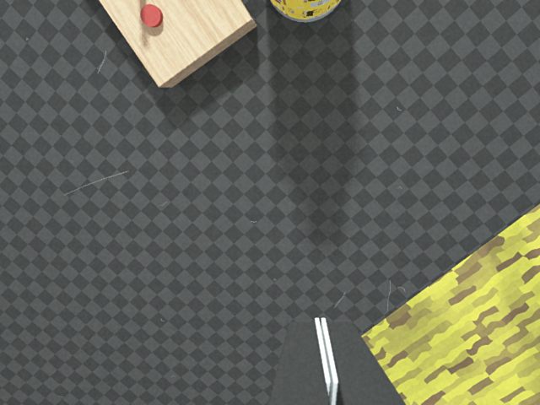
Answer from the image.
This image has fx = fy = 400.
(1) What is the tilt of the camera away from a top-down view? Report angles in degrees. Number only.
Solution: 17
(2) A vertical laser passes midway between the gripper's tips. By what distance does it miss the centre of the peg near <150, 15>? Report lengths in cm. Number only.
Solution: 16
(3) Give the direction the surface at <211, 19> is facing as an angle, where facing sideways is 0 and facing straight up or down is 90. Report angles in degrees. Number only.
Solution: 90
